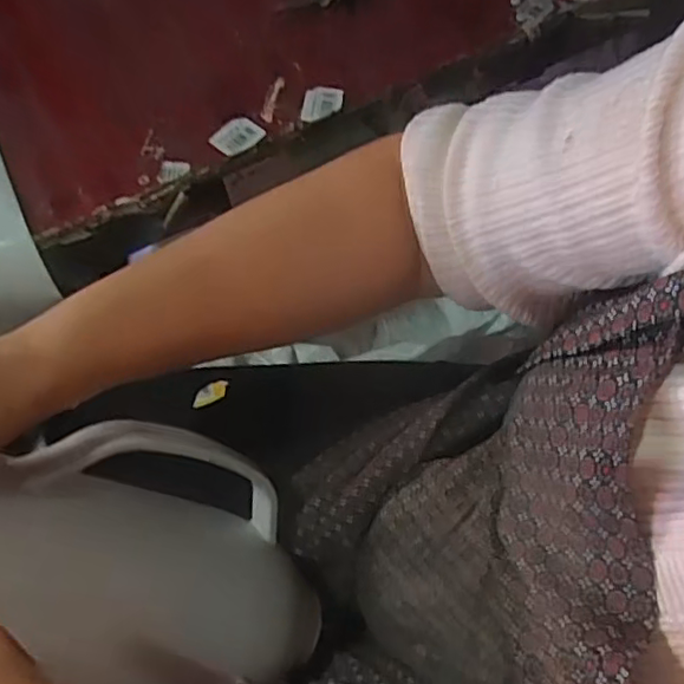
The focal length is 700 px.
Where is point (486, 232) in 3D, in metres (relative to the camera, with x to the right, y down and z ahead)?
(0.069, -0.052, 0.324)

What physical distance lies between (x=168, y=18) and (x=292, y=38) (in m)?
0.122

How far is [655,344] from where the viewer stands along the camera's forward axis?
0.881ft

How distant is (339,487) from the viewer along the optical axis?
0.474m

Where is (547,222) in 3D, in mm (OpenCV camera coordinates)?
(91, -53, 299)

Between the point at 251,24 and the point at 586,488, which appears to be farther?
the point at 251,24

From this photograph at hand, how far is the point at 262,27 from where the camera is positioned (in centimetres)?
55.1

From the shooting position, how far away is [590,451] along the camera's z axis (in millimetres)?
270

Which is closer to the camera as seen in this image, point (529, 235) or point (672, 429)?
point (672, 429)

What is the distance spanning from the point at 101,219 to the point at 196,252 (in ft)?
0.617

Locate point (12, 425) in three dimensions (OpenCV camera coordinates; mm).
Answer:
(-141, 36, 314)

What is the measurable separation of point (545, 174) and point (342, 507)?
0.864 feet

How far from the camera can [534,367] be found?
0.343 m

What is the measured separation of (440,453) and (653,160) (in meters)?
0.270

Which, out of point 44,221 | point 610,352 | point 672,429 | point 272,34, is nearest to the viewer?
point 672,429

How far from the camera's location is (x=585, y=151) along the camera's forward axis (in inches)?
10.93

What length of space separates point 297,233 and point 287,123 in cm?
21.1

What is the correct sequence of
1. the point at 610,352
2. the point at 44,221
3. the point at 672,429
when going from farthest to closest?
the point at 44,221, the point at 610,352, the point at 672,429

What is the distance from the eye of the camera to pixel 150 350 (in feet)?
1.128

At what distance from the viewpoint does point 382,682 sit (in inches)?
17.44

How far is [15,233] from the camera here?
486mm

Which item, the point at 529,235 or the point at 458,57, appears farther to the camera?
the point at 458,57

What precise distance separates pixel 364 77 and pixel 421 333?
0.744 ft
